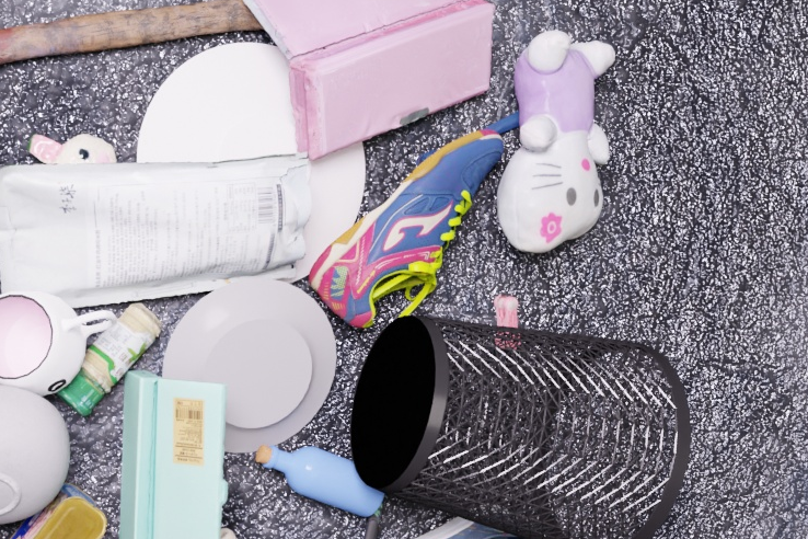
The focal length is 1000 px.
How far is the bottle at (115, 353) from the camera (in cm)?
89.9
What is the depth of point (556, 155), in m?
0.954
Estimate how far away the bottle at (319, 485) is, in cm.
97.6
